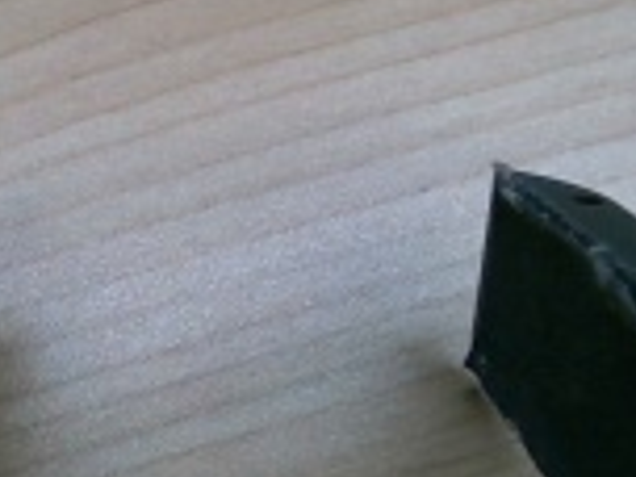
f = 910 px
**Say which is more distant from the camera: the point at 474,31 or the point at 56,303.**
the point at 474,31

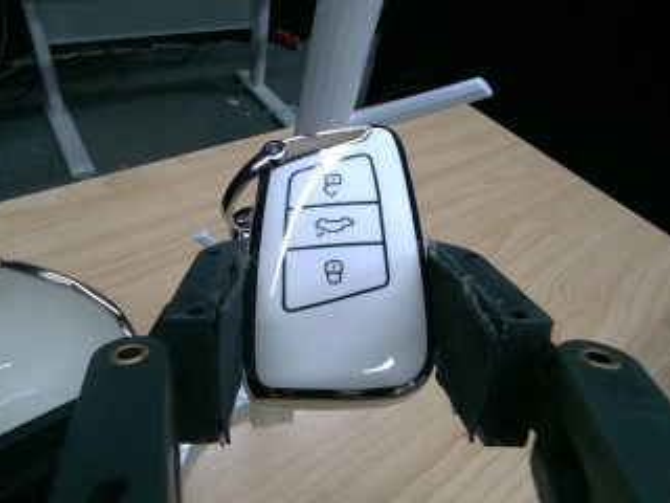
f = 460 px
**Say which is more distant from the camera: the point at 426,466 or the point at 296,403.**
the point at 426,466

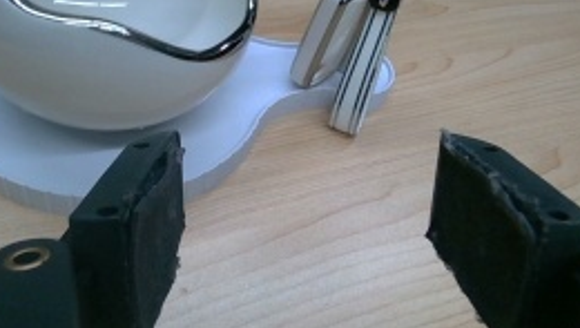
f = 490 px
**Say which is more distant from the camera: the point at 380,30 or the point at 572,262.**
the point at 380,30

